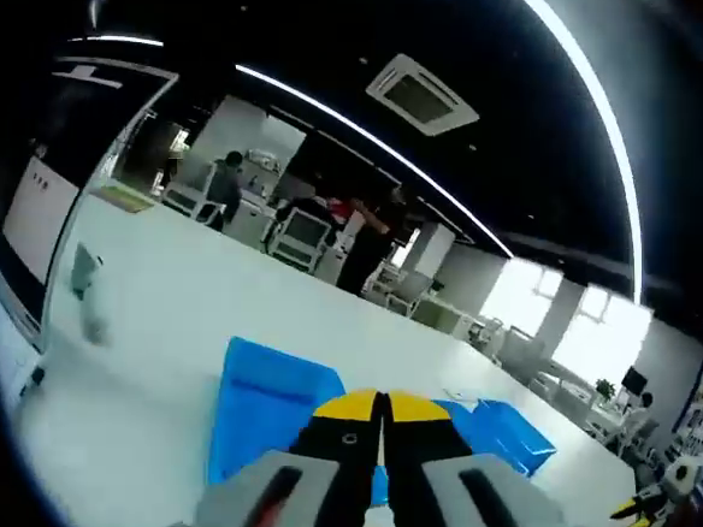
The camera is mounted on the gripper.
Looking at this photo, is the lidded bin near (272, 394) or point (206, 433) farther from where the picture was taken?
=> lidded bin near (272, 394)
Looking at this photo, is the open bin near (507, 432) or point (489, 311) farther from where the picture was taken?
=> point (489, 311)
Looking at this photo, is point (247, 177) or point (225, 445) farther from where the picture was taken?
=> point (247, 177)
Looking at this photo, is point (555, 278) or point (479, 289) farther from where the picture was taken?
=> point (479, 289)
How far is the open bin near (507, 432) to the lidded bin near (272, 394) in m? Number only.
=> 0.35
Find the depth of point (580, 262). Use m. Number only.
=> 3.01
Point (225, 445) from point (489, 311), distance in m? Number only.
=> 5.56
